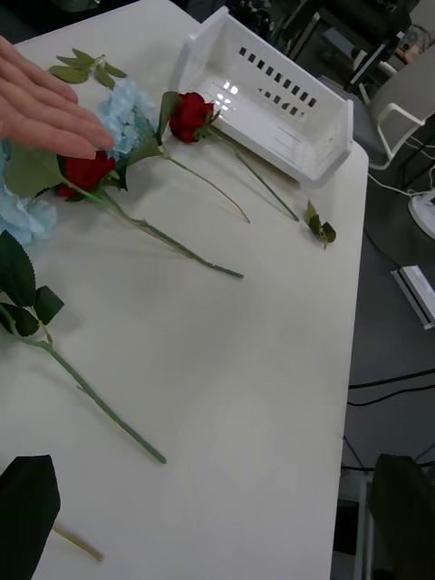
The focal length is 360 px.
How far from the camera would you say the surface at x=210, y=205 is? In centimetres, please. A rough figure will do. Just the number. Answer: 60
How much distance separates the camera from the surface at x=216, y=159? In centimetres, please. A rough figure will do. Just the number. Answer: 67
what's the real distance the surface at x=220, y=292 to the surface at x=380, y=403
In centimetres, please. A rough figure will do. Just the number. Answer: 151
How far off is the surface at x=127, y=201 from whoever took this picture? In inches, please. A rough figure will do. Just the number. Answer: 20
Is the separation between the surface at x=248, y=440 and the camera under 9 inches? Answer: No.
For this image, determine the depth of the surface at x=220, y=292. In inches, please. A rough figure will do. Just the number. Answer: 20
